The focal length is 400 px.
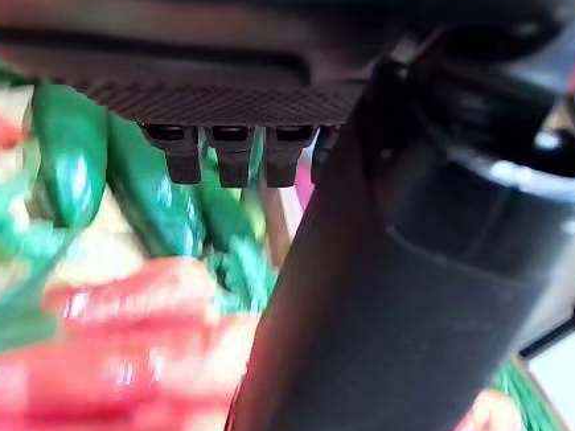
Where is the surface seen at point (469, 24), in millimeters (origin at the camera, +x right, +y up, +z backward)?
(20, 22, -48)

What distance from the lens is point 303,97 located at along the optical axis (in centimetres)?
6.9

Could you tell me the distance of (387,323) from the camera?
5.4 centimetres

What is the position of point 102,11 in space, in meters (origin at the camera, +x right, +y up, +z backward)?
(-0.022, 0.025, -0.048)

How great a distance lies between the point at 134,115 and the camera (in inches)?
3.16

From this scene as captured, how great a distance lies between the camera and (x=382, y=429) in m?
0.064

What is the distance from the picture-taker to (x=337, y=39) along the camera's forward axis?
0.052 meters

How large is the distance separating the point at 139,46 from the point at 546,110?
0.163ft

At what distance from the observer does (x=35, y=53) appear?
2.06 inches

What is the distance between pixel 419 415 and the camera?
62 millimetres

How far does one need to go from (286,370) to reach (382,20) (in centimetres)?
5.1

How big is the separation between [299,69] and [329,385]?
4.7 cm

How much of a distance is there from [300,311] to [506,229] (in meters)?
0.029

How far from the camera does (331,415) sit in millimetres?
64

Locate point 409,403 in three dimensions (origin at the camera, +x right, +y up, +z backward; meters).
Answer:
(0.018, -0.028, -0.061)

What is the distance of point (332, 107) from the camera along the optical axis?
0.072 meters

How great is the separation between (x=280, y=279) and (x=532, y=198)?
0.036 meters
